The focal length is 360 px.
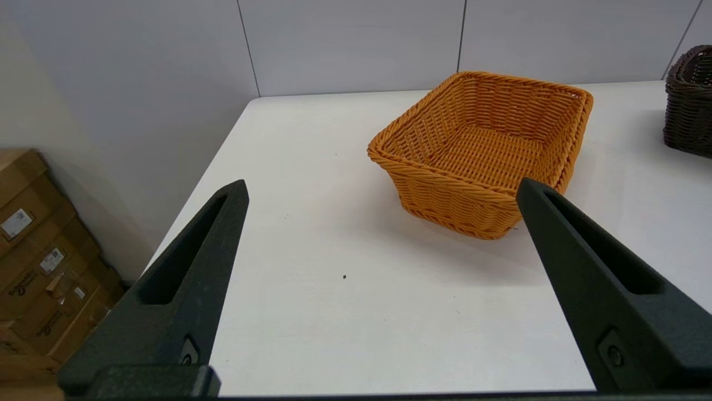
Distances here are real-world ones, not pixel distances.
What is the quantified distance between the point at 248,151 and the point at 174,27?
0.290 meters

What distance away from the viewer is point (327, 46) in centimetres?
66.2

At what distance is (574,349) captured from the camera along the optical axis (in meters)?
0.296

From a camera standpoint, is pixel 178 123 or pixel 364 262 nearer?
pixel 364 262

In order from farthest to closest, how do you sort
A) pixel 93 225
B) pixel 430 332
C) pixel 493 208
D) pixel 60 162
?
pixel 93 225
pixel 60 162
pixel 493 208
pixel 430 332

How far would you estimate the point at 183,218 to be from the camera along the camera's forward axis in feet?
1.463

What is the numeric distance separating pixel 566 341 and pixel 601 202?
217 millimetres

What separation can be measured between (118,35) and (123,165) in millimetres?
312

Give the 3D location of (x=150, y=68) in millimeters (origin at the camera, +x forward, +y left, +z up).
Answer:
(685, 406, 263)

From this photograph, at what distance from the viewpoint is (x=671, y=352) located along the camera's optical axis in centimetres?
6.3

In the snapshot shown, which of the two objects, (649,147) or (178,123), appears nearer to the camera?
(649,147)

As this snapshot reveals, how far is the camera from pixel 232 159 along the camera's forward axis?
54.8 centimetres

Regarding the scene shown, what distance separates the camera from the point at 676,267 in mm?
358

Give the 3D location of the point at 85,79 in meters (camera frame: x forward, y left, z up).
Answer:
(0.701, 0.545, 0.248)

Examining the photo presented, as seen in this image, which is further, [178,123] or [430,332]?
[178,123]

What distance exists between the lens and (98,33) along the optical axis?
2.113 feet

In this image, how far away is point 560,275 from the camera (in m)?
0.098

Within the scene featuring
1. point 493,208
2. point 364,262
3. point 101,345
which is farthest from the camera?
point 364,262

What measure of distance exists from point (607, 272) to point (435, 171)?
274 mm

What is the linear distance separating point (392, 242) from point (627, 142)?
0.418 meters

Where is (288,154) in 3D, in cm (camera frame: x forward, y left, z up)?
(55.3, 11.1, 7.8)

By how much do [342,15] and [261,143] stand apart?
27.0 cm

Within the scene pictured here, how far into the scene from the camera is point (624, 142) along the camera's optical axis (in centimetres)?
53.8
